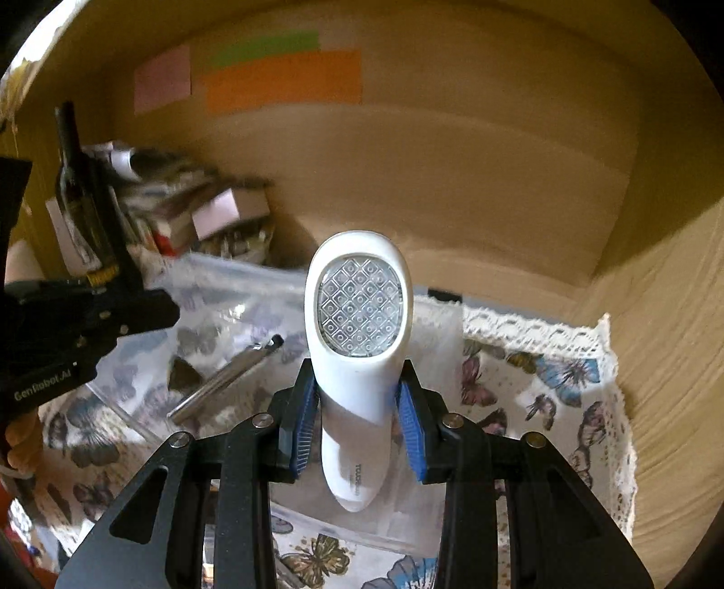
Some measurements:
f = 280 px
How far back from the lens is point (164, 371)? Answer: roughly 21.6 centimeters
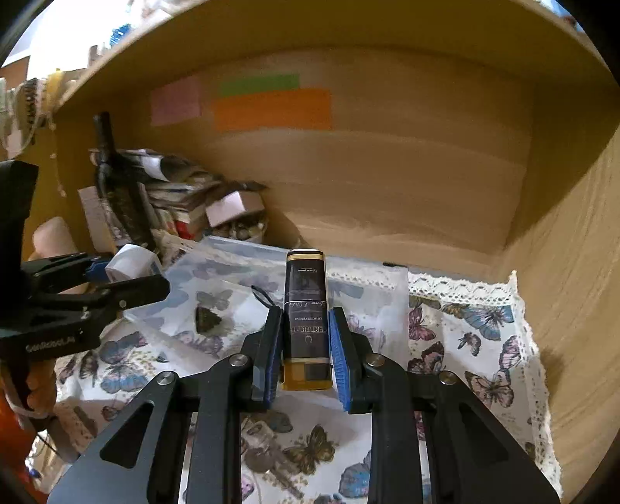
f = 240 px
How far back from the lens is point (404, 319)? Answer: roughly 27.5 centimeters
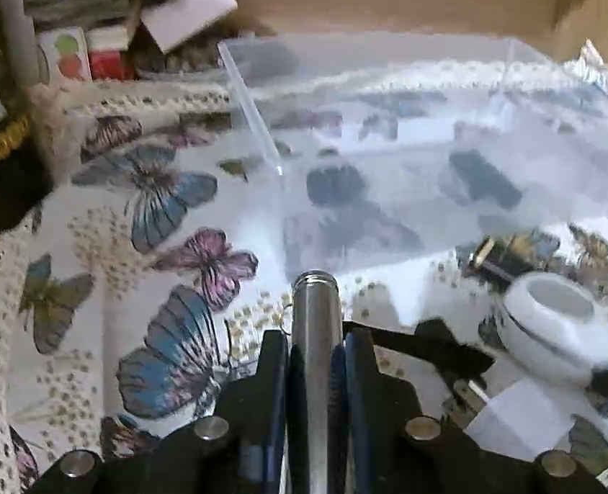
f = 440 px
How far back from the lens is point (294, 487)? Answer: roughly 8.8 centimeters
